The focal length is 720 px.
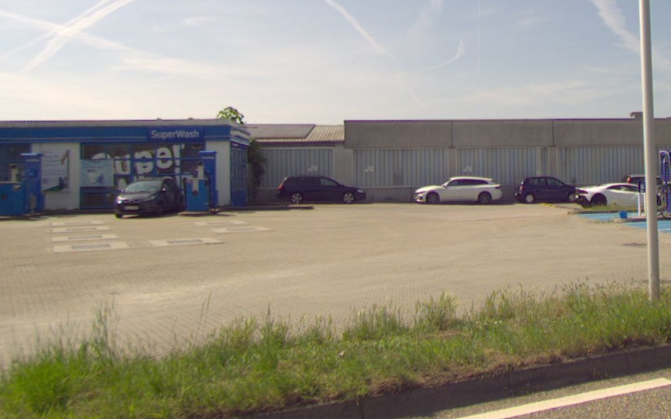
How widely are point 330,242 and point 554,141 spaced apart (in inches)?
1051

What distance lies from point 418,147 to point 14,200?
2053cm

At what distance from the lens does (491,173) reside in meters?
40.9

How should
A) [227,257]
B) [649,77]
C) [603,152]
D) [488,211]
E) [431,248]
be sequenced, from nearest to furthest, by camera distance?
[649,77], [227,257], [431,248], [488,211], [603,152]

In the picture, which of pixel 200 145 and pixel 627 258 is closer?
pixel 627 258

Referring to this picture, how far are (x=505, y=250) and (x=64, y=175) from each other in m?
23.5

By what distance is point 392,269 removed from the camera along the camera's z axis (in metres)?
12.5

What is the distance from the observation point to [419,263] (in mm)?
13363

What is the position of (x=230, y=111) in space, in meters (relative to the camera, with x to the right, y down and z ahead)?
(-5.66, -5.23, 40.58)

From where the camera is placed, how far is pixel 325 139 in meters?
41.8

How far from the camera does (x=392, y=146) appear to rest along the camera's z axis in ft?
135

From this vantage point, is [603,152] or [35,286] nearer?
[35,286]

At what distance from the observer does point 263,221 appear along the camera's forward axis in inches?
1003

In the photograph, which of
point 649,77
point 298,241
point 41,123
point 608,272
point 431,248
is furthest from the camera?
point 41,123

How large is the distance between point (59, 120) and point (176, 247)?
60.7 feet

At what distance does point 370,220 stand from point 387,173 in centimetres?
1542

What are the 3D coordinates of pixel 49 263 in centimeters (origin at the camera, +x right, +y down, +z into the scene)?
(-554, 97, 1529)

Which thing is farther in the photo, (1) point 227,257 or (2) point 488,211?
(2) point 488,211

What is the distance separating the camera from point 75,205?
33.3 m

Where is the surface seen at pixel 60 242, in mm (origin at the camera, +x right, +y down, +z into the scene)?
(-6755, 728, 19299)

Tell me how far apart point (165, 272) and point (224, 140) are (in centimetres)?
2011

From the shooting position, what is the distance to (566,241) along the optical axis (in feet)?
58.2

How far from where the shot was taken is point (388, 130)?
40.9m
